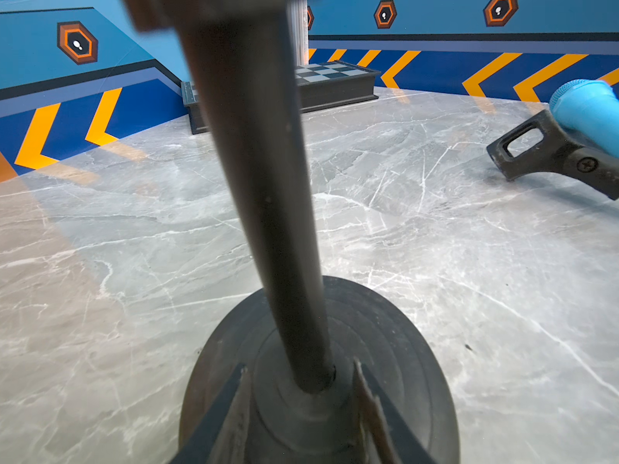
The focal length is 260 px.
Does the gripper undershoot the blue microphone @ (587,108) with its fingertips when it advances 50 centimetres in its pointing direction? No
Considering only the image's vertical axis, to reach the blue microphone @ (587,108), which way does the round black ribbed base disc @ (300,429) need to move? Up
Imagine the robot picked up the round black ribbed base disc @ (300,429) and placed it at the blue microphone @ (587,108). Would it have moved the object closer to the camera or farther from the camera? Farther
Tell me if the gripper is on the right or left side of the blue microphone @ (587,108) as shown in the photo. Left
